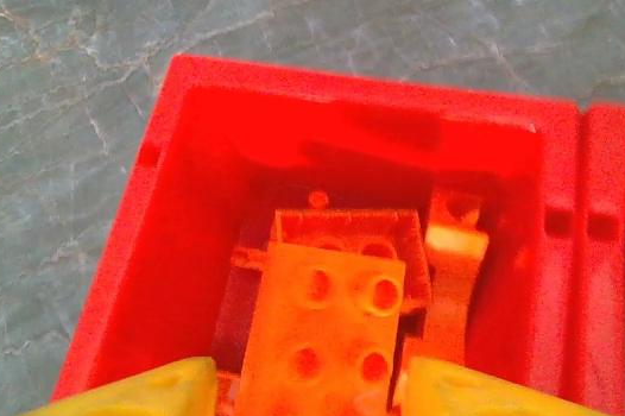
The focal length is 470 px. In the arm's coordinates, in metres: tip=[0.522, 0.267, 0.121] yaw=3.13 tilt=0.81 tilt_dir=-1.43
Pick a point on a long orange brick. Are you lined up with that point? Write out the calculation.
Long orange brick: pixel (321, 328)
Going straight down, the gripper lands at: (335, 376)
Offset right in the picture ≈ -0.003 m
Offset up in the picture ≈ 0.013 m
Picture right, in the arm's axes = (cos(yaw), sin(yaw)) = (cos(3.13), sin(3.13)) = (-1.000, 0.012)
Picture up, in the arm's axes = (-sin(yaw), cos(yaw)) = (-0.012, -1.000)
Move = offset right × picture right + offset up × picture up = -0.003 × (-1.000, 0.012) + 0.013 × (-0.012, -1.000) = (0.003, -0.013) m
New position = tip + move = (0.522, 0.267) + (0.003, -0.013) = (0.525, 0.254) m
Length of the move = √(0.003² + (-0.013)²) = 0.013 m
Lined up (within 0.02 m)? 0.013 < 0.02, so yes
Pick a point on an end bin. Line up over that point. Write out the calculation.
End bin: pixel (222, 162)
Going straight down, the gripper lands at: (335, 376)
Offset right in the picture ≈ -0.039 m
Offset up in the picture ≈ 0.072 m
Picture right, in the arm's axes = (cos(yaw), sin(yaw)) = (cos(3.13), sin(3.13)) = (-1.000, 0.012)
Picture up, in the arm's axes = (-sin(yaw), cos(yaw)) = (-0.012, -1.000)
Move = offset right × picture right + offset up × picture up = -0.039 × (-1.000, 0.012) + 0.072 × (-0.012, -1.000) = (0.038, -0.072) m
New position = tip + move = (0.522, 0.267) + (0.038, -0.072) = (0.560, 0.195) m
Length of the move = √(0.038² + (-0.072)²) = 0.081 m
Lined up before moving (within 0.02 m)? 0.081 ≥ 0.02, so no
